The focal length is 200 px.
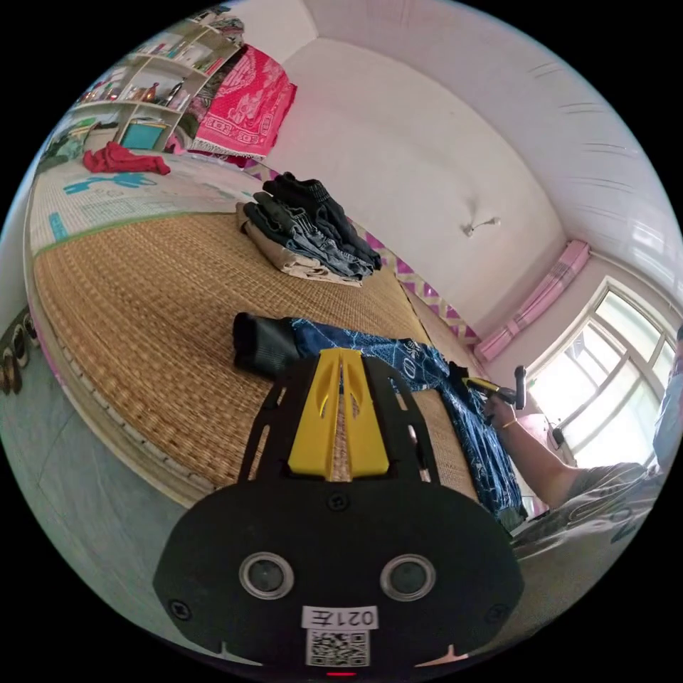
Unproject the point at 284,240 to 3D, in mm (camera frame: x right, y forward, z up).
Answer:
(-189, 576, 347)

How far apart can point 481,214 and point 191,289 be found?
11.125 ft

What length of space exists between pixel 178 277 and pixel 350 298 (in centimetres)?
62.8

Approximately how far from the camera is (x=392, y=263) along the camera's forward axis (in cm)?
276.4

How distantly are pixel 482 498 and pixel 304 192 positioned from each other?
110.9 cm

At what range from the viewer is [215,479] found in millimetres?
157

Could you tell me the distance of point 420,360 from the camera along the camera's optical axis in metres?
0.803

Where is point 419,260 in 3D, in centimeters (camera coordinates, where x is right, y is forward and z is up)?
(112.9, 268.2, 128.9)

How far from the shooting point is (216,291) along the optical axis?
1.177 ft

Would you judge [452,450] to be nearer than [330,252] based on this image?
Yes

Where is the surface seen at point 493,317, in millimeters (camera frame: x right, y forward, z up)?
(2674, 2953, 535)

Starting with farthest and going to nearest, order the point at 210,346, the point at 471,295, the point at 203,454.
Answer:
the point at 471,295 > the point at 210,346 > the point at 203,454

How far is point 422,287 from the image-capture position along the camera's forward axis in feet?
9.540

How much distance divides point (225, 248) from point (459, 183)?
10.123 feet

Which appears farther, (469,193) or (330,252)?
(469,193)

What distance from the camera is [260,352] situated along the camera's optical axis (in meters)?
0.257

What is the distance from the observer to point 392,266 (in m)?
2.784

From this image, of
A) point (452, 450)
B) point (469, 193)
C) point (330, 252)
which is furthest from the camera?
point (469, 193)

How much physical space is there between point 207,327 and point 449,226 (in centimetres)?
314.6

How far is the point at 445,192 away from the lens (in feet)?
6.616

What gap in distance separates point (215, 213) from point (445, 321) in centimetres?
340.8

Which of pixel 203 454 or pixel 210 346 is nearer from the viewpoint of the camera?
pixel 203 454

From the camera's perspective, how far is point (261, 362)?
0.859ft
